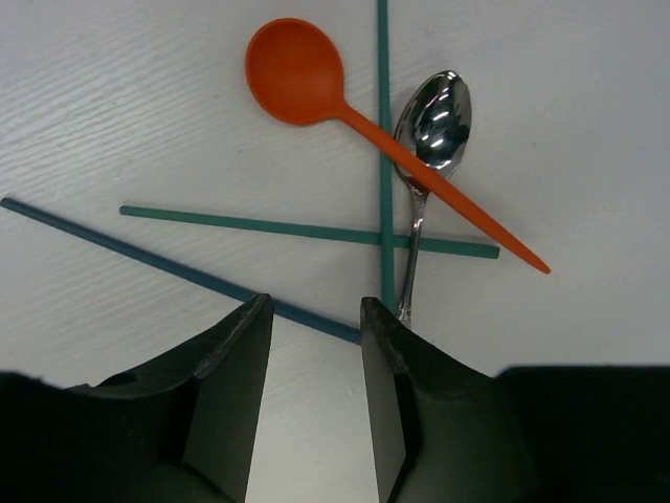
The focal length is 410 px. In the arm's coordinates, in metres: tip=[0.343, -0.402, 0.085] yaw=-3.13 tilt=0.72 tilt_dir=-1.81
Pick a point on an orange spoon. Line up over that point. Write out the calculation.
Orange spoon: at (294, 63)
Where the gripper would land: (296, 270)
Offset right in the image: about -0.001 m
Offset up in the image: about 0.093 m
Image right, in the arm's axes = (cos(yaw), sin(yaw)) = (cos(-3.13), sin(-3.13)) = (-1.000, -0.012)
Image up, in the arm's axes = (-sin(yaw), cos(yaw)) = (0.012, -1.000)
Move = offset right * image right + offset up * image up = -0.001 * (-1.000, -0.012) + 0.093 * (0.012, -1.000) = (0.002, -0.093) m
New position = tip + move = (0.343, -0.402) + (0.002, -0.093) = (0.345, -0.495) m
Distance to move = sqrt(0.002^2 + (-0.093)^2) = 0.093 m
Lined up already (within 0.02 m)? 0.093 >= 0.02, so no
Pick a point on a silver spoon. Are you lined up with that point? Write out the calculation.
Silver spoon: at (436, 119)
Where the gripper would land: (296, 270)
Offset right in the image: about 0.059 m
Offset up in the image: about 0.070 m
Image right, in the arm's axes = (cos(yaw), sin(yaw)) = (cos(-3.13), sin(-3.13)) = (-1.000, -0.012)
Image up, in the arm's axes = (-sin(yaw), cos(yaw)) = (0.012, -1.000)
Move = offset right * image right + offset up * image up = 0.059 * (-1.000, -0.012) + 0.070 * (0.012, -1.000) = (-0.058, -0.071) m
New position = tip + move = (0.343, -0.402) + (-0.058, -0.071) = (0.285, -0.473) m
Distance to move = sqrt((-0.058)^2 + (-0.071)^2) = 0.092 m
Lined up (within 0.02 m)? 0.092 >= 0.02, so no
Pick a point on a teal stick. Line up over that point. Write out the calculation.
Teal stick: at (247, 224)
Where the gripper would land: (296, 270)
Offset right in the image: about -0.024 m
Offset up in the image: about 0.023 m
Image right, in the arm's axes = (cos(yaw), sin(yaw)) = (cos(-3.13), sin(-3.13)) = (-1.000, -0.012)
Image up, in the arm's axes = (-sin(yaw), cos(yaw)) = (0.012, -1.000)
Move = offset right * image right + offset up * image up = -0.024 * (-1.000, -0.012) + 0.023 * (0.012, -1.000) = (0.024, -0.023) m
New position = tip + move = (0.343, -0.402) + (0.024, -0.023) = (0.367, -0.425) m
Distance to move = sqrt(0.024^2 + (-0.023)^2) = 0.033 m
Lined up already (within 0.02 m)? 0.033 >= 0.02, so no
